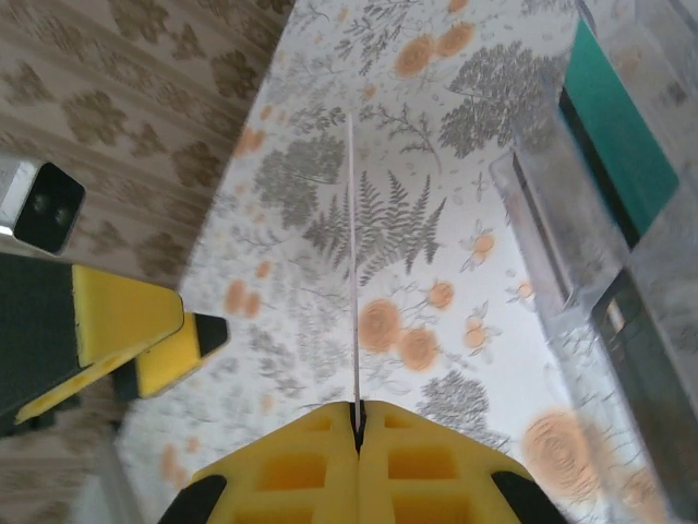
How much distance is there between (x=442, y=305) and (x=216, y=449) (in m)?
0.284

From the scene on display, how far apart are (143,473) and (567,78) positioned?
1.915 ft

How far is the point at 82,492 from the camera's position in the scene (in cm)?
61.9

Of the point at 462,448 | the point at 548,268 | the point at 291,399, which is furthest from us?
the point at 291,399

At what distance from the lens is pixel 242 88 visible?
0.627 metres

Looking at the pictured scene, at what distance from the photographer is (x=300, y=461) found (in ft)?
0.233

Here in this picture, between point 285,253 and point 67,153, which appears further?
point 67,153

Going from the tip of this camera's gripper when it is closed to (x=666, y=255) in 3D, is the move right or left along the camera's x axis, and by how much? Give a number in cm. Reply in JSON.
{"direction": "right", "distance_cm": 10.6}

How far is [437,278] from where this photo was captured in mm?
294

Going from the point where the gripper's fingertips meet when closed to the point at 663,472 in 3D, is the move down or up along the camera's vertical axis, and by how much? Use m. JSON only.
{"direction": "down", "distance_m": 0.041}

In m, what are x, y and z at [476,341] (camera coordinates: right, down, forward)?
(0.076, 0.049, 0.262)

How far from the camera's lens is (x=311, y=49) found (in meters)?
0.509

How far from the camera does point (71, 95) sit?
19.79 inches

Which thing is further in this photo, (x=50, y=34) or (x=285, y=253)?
(x=50, y=34)

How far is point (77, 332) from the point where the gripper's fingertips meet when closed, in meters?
0.103

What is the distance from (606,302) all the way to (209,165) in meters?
0.573

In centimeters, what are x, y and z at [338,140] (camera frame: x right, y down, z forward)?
(-1.3, -11.9, 41.9)

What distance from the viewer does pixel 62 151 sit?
511 millimetres

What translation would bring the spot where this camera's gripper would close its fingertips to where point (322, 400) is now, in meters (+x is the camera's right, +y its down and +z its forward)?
(-0.025, 0.074, 0.245)

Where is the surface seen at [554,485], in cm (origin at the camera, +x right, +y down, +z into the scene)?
(10.2, 11.2, 21.2)

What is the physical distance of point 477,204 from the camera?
288mm

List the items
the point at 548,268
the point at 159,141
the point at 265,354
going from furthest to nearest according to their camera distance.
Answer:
1. the point at 159,141
2. the point at 265,354
3. the point at 548,268

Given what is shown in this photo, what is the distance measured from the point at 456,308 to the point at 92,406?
0.580 m

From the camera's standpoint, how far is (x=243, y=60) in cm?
61.8

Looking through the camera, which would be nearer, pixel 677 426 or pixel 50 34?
pixel 677 426

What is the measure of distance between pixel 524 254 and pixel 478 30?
194 millimetres

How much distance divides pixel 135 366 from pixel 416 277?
0.190m
